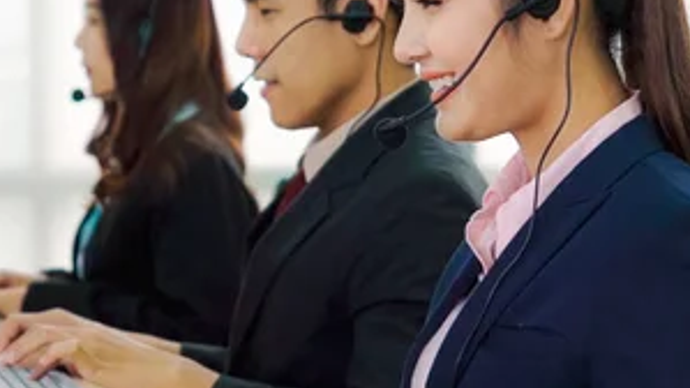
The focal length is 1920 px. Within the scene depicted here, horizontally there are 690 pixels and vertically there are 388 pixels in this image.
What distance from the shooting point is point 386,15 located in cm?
246

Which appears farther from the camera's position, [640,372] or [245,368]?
[245,368]

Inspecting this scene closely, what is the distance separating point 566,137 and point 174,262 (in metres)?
1.75

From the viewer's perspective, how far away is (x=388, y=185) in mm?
2289

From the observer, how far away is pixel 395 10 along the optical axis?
8.10 ft

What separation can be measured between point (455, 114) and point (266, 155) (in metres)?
3.66

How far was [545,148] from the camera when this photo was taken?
1734mm

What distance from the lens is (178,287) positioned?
337 cm

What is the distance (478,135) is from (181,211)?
1.73 meters

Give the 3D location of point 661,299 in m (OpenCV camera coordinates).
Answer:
(0.25, 0.08, 1.54)

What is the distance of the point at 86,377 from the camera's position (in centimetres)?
244

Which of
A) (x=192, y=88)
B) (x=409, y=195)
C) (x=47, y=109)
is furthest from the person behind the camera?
(x=47, y=109)

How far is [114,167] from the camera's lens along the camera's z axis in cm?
363

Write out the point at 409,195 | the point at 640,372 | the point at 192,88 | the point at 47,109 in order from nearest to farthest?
the point at 640,372 < the point at 409,195 < the point at 192,88 < the point at 47,109

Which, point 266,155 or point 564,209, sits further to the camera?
point 266,155

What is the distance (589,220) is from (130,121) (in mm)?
2031

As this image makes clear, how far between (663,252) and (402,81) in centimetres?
97

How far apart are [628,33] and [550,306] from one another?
26cm

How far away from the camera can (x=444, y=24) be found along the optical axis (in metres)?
1.74

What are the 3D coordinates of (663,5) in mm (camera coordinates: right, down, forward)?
(274, -162, 1679)

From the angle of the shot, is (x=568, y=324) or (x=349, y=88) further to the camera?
(x=349, y=88)

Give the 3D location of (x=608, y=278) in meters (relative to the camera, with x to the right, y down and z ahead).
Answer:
(0.21, 0.07, 1.57)

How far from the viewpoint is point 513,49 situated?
5.62ft
